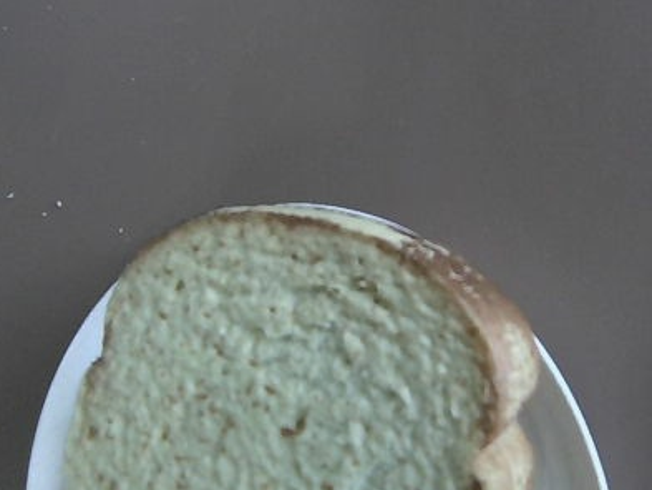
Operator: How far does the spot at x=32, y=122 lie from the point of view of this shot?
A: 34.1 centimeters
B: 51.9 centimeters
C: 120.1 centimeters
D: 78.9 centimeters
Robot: A
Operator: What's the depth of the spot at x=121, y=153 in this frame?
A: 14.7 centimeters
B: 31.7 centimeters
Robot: B
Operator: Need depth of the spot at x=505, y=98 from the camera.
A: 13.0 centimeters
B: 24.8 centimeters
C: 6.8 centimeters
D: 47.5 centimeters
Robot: B
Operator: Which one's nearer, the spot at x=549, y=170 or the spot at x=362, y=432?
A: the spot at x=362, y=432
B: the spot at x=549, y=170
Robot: A
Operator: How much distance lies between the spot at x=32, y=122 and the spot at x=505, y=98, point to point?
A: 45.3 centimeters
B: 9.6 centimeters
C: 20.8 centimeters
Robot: C
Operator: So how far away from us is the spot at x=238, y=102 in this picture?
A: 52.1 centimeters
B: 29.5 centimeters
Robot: B
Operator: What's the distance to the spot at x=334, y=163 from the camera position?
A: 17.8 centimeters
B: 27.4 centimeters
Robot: B
